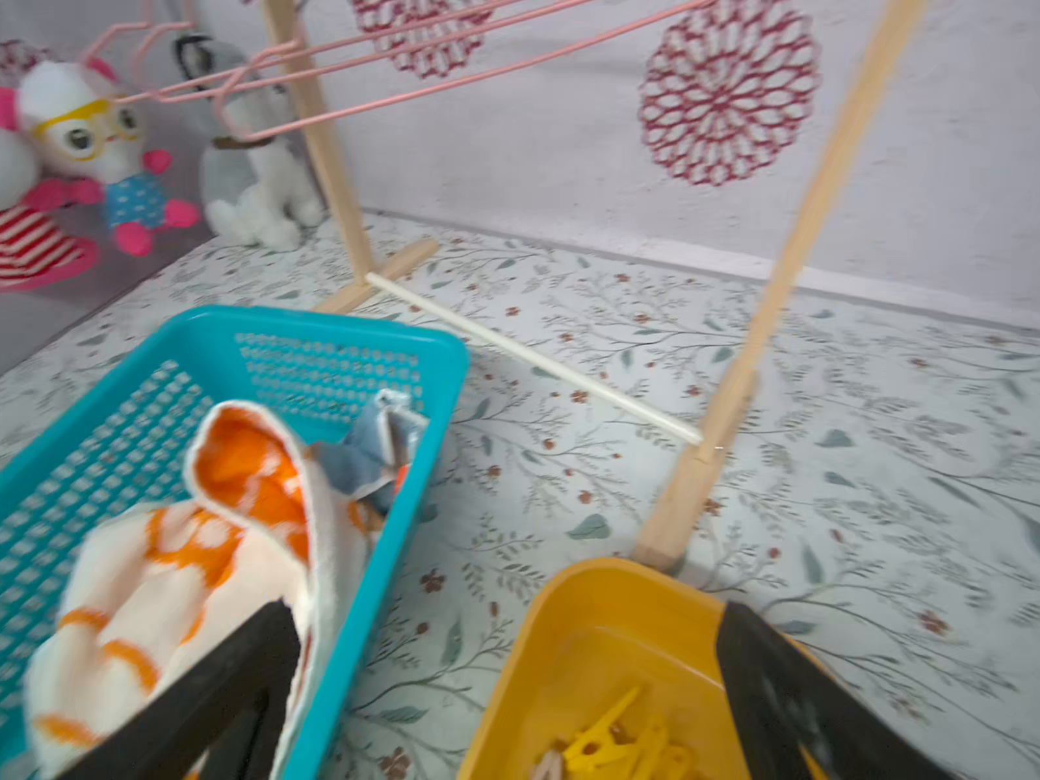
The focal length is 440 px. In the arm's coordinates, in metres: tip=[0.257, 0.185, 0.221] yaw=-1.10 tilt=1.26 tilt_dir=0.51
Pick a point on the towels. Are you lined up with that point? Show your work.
Towels: at (179, 574)
Spot straight below the gripper: (547, 765)
Error right in the picture ≈ -0.185 m
Error up in the picture ≈ 0.062 m
Picture right, in the arm's axes = (cos(yaw), sin(yaw)) = (cos(-1.10), sin(-1.10)) = (0.454, -0.891)
Picture up, in the arm's axes = (-sin(yaw), cos(yaw)) = (0.891, 0.454)
Move = error right × picture right + error up × picture up = -0.185 × (0.454, -0.891) + 0.062 × (0.891, 0.454) = (-0.029, 0.193) m
Target = tip + move = (0.257, 0.185) + (-0.029, 0.193) = (0.228, 0.378) m
Distance to move = √((-0.029)² + 0.193²) = 0.195 m
Lined up (within 0.02 m)? 0.195 ≥ 0.02, so no
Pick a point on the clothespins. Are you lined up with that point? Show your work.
Clothespins: at (607, 753)
Spot straight below the gripper: (547, 765)
Error right in the picture ≈ 0.032 m
Error up in the picture ≈ 0.005 m
Picture right, in the arm's axes = (cos(yaw), sin(yaw)) = (cos(-1.10), sin(-1.10)) = (0.454, -0.891)
Picture up, in the arm's axes = (-sin(yaw), cos(yaw)) = (0.891, 0.454)
Move = error right × picture right + error up × picture up = 0.032 × (0.454, -0.891) + 0.005 × (0.891, 0.454) = (0.019, -0.026) m
Target = tip + move = (0.257, 0.185) + (0.019, -0.026) = (0.276, 0.159) m
Distance to move = √(0.019² + (-0.026)²) = 0.032 m
Lined up (within 0.02 m)? 0.032 ≥ 0.02, so no
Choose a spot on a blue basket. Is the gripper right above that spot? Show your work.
Blue basket: at (320, 324)
Spot straight below the gripper: (547, 765)
Error right in the picture ≈ -0.165 m
Error up in the picture ≈ 0.245 m
Picture right, in the arm's axes = (cos(yaw), sin(yaw)) = (cos(-1.10), sin(-1.10)) = (0.454, -0.891)
Picture up, in the arm's axes = (-sin(yaw), cos(yaw)) = (0.891, 0.454)
Move = error right × picture right + error up × picture up = -0.165 × (0.454, -0.891) + 0.245 × (0.891, 0.454) = (0.143, 0.258) m
Target = tip + move = (0.257, 0.185) + (0.143, 0.258) = (0.400, 0.443) m
Distance to move = √(0.143² + 0.258²) = 0.295 m
Lined up (within 0.02 m)? 0.295 ≥ 0.02, so no
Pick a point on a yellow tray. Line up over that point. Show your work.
Yellow tray: at (597, 608)
Spot straight below the gripper: (547, 765)
Error right in the picture ≈ 0.036 m
Error up in the picture ≈ 0.070 m
Picture right, in the arm's axes = (cos(yaw), sin(yaw)) = (cos(-1.10), sin(-1.10)) = (0.454, -0.891)
Picture up, in the arm's axes = (-sin(yaw), cos(yaw)) = (0.891, 0.454)
Move = error right × picture right + error up × picture up = 0.036 × (0.454, -0.891) + 0.070 × (0.891, 0.454) = (0.079, 0.000) m
Target = tip + move = (0.257, 0.185) + (0.079, 0.000) = (0.336, 0.185) m
Distance to move = √(0.079² + 0.000²) = 0.079 m
Lined up before the move (within 0.02 m)? 0.079 ≥ 0.02, so no
